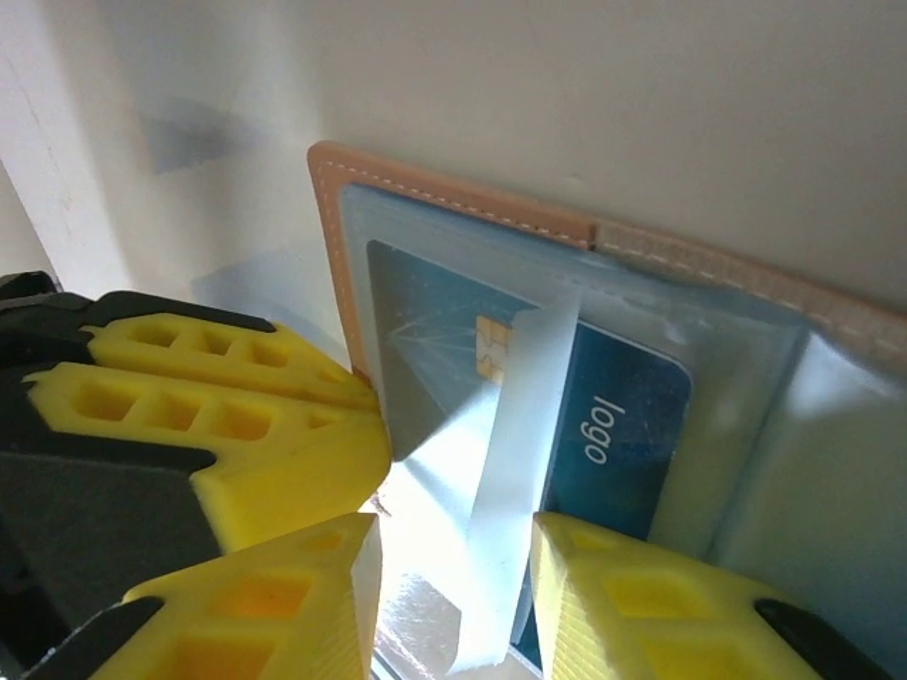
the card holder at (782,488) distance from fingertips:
0.051 m.
